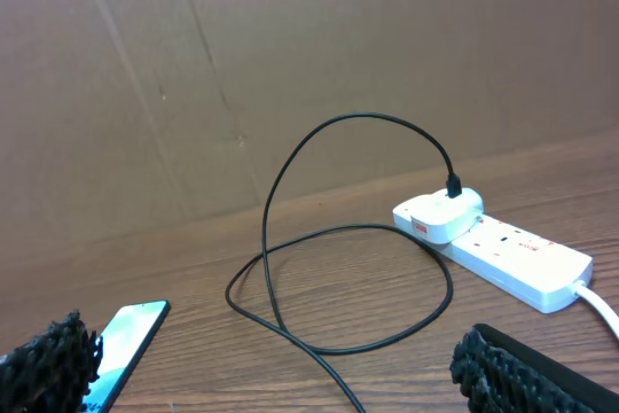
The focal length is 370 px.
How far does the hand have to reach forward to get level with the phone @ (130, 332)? about 255 mm
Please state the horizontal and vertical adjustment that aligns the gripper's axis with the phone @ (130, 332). 181 mm left, 240 mm down
